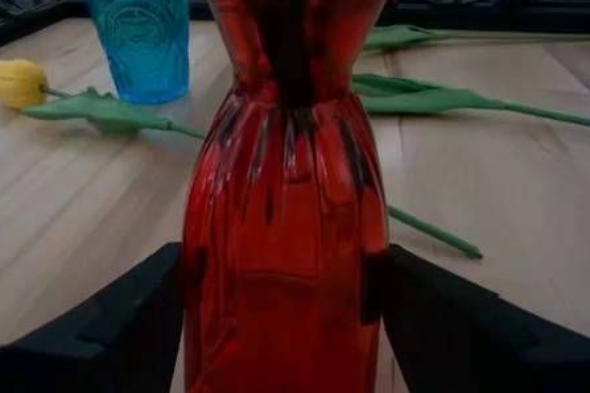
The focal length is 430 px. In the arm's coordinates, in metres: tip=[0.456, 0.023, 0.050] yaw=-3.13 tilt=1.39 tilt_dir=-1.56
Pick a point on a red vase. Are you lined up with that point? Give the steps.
Red vase: pixel (280, 216)
Going straight down, the gripper lands at: (289, 266)
Error right in the image ≈ -0.003 m
Error up in the image ≈ -0.007 m (as if seen from straight overhead; perspective puts the point's pixel above the landing spot)
Image right, in the arm's axes = (cos(yaw), sin(yaw)) = (cos(-3.13), sin(-3.13)) = (-1.000, -0.012)
Image up, in the arm's axes = (-sin(yaw), cos(yaw)) = (0.012, -1.000)
Move = error right · image right + error up · image up = -0.003 · (-1.000, -0.012) + (-0.007) · (0.012, -1.000) = (0.003, 0.007) m
Goal = tip + move = (0.456, 0.023) + (0.003, 0.007) = (0.459, 0.030) m
Length of the move = √(0.003² + 0.007²) = 0.008 m
Lined up (within 0.02 m)? 0.008 < 0.02, so yes
